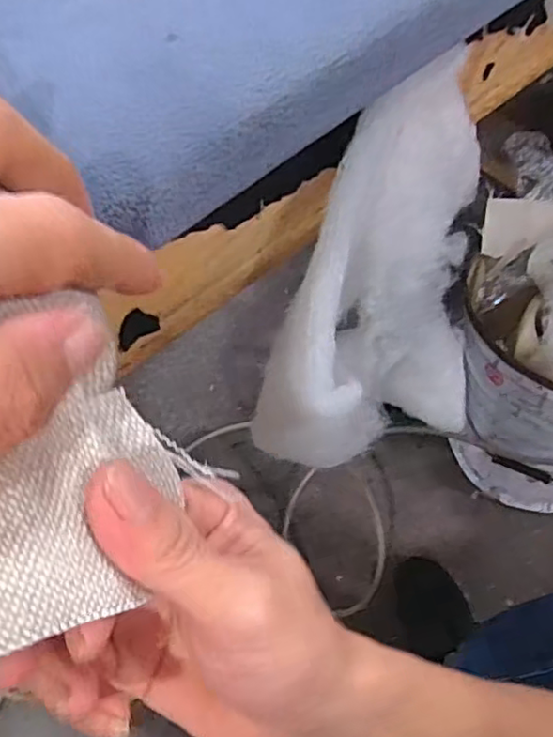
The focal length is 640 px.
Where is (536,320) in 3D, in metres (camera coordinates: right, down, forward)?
(0.281, -0.047, 0.673)

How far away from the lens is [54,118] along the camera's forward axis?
0.843 ft

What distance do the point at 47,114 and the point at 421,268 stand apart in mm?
251

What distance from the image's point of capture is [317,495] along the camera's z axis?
0.93 metres

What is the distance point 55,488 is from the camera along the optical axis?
16.7 cm

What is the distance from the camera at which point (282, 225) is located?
353 millimetres

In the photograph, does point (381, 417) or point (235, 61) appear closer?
point (235, 61)

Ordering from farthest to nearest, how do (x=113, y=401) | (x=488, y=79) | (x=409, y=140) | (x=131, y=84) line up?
(x=488, y=79) > (x=409, y=140) > (x=131, y=84) > (x=113, y=401)

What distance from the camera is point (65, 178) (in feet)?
0.64

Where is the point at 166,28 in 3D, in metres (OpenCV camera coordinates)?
(-0.040, -0.128, 0.278)

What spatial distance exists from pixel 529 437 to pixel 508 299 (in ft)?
0.54

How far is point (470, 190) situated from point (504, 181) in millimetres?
389

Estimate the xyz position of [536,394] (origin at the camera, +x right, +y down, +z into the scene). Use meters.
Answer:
(0.281, 0.031, 0.661)

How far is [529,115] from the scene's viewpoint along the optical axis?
4.607ft

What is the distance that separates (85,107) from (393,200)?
17.8 cm

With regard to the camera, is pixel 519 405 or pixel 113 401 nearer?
pixel 113 401

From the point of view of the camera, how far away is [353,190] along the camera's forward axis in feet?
1.05

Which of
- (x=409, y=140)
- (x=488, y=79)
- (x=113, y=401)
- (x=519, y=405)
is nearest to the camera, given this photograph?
(x=113, y=401)

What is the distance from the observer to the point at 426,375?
55.3cm

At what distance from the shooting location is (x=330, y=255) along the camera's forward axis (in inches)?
12.60

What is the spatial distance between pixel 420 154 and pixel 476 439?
526 mm

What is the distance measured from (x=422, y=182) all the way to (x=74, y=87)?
19.7 cm

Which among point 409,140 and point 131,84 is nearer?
point 131,84
